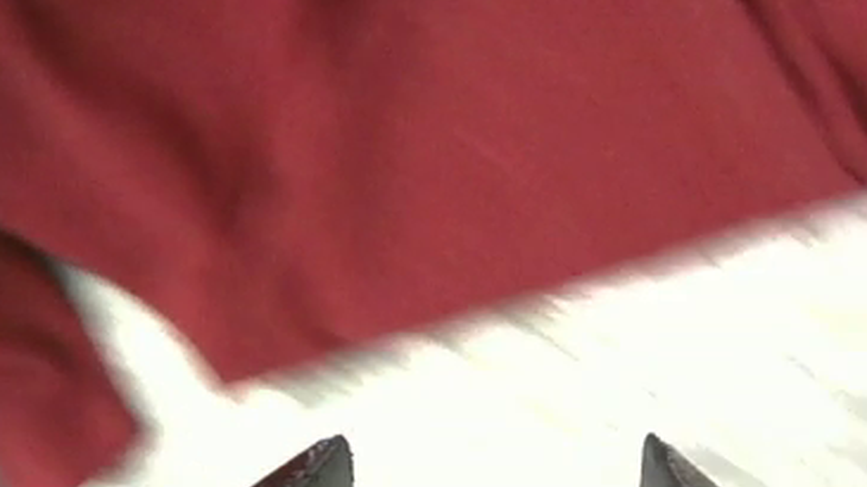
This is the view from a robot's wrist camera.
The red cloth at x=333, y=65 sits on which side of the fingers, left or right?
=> left
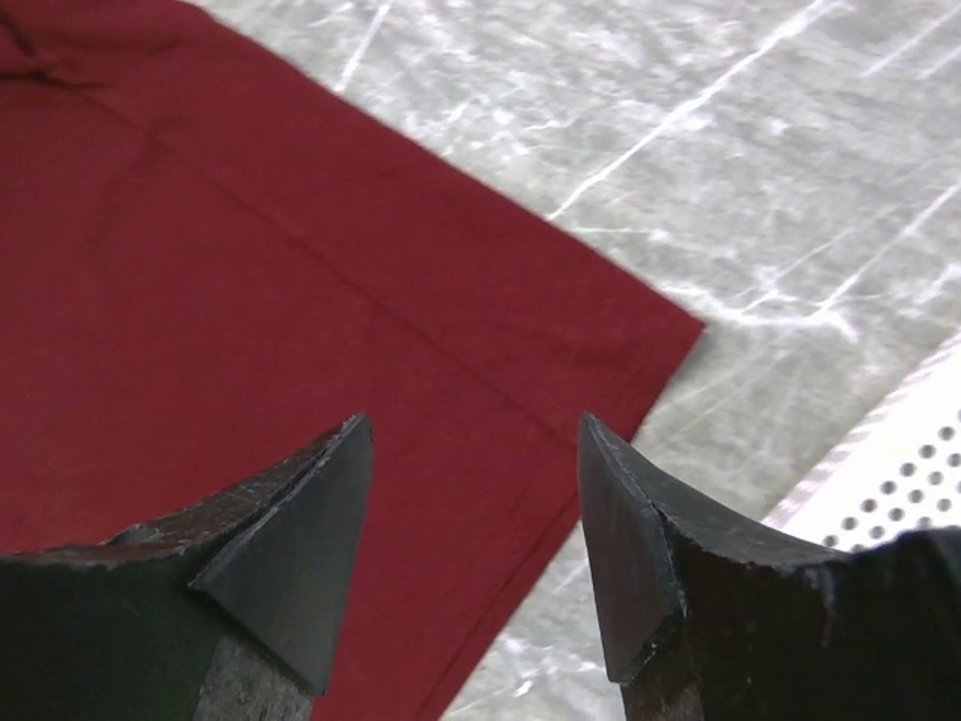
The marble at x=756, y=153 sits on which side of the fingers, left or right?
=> right
